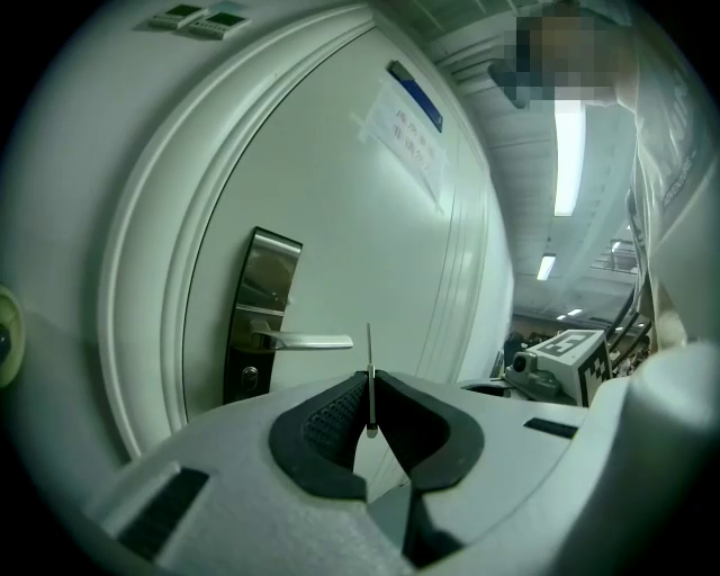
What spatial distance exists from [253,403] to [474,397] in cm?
10.5

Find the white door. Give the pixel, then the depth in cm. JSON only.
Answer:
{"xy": [360, 225], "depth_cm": 30.4}

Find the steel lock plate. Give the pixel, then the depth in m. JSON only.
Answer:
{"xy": [260, 315], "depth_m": 0.207}

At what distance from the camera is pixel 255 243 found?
0.637 ft

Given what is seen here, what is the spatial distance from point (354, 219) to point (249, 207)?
6.84 inches

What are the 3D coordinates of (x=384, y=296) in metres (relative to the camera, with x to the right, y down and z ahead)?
(0.045, 0.017, 0.368)

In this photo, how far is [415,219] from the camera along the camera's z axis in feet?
1.33

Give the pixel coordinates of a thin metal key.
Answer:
(369,345)

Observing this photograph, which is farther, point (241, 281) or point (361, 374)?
point (241, 281)

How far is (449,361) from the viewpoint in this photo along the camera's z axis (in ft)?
2.27

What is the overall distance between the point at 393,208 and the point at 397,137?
0.647 feet

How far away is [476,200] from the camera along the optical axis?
0.72 meters

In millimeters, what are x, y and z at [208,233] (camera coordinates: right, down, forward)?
(-189, -67, 159)

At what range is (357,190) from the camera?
0.947 ft

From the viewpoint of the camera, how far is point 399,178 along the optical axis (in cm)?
35.4

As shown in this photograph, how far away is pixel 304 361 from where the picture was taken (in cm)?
26.8

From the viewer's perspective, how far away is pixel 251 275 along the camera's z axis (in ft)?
0.64

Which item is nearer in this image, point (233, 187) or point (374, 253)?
point (233, 187)

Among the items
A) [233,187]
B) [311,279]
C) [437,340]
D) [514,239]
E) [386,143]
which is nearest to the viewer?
[233,187]

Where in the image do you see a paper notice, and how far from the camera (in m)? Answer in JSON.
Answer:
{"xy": [406, 138], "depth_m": 0.352}

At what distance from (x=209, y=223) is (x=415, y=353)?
554 millimetres
